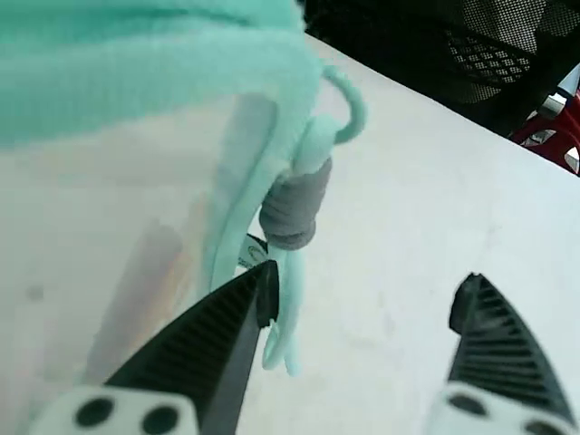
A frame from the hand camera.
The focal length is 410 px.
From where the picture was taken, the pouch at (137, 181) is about 11.6 inches away.
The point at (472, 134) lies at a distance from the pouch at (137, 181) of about 12.7 inches.
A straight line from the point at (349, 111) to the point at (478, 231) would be 6.3 inches long.
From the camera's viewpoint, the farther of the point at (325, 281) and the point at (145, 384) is the point at (325, 281).
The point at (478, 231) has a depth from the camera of 13.6 inches.
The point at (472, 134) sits 16.4 inches from the camera.
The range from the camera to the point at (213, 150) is 12.8 inches.
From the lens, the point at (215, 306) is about 4.4 inches away.
